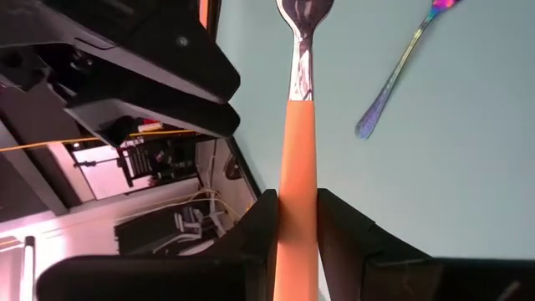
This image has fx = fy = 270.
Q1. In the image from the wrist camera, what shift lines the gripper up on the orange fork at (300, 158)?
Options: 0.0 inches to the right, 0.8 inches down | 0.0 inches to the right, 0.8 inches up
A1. 0.0 inches to the right, 0.8 inches up

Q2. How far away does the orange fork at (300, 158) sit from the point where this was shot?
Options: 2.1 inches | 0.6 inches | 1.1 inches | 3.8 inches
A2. 3.8 inches

